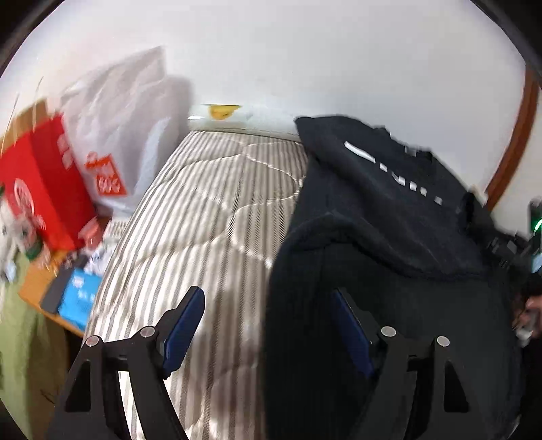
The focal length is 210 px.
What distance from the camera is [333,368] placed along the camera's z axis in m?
0.11

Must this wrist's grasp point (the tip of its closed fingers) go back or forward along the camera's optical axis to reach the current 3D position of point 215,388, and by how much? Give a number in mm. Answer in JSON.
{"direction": "back", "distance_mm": 30}

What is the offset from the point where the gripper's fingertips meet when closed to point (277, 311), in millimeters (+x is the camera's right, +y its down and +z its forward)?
(7, 21, 3)

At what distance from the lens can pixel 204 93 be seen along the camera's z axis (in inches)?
12.62

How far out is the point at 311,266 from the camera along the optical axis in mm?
159

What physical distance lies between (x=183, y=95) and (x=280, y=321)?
412mm

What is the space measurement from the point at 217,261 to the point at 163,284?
0.161 ft

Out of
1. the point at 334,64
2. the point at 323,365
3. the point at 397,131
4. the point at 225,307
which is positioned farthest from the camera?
the point at 397,131

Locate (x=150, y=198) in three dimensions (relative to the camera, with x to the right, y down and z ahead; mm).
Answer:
(-129, -36, 203)

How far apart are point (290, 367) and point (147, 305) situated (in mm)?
110

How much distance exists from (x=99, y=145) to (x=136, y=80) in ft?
0.39

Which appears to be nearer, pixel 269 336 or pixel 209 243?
pixel 269 336

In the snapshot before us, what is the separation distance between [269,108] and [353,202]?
25.7 centimetres

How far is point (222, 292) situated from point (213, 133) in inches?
11.20

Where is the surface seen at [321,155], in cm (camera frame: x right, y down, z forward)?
(7.0, -9.7, 25.1)

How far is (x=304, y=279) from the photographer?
15.1 cm

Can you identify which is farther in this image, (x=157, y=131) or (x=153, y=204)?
(x=157, y=131)

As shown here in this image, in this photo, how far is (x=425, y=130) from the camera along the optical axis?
1.095ft

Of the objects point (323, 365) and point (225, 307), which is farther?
point (225, 307)

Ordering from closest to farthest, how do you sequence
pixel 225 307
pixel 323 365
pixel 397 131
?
pixel 323 365, pixel 225 307, pixel 397 131

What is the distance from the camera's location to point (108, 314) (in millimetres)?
116

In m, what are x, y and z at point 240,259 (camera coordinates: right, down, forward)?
(-0.022, 0.024, 0.171)

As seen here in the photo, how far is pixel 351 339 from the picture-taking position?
0.08 meters

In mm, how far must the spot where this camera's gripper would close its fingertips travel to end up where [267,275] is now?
34

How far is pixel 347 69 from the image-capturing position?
0.28 meters

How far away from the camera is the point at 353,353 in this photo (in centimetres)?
7.3

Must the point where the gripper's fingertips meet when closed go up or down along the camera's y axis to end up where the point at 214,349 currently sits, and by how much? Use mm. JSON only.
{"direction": "down", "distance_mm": 45}
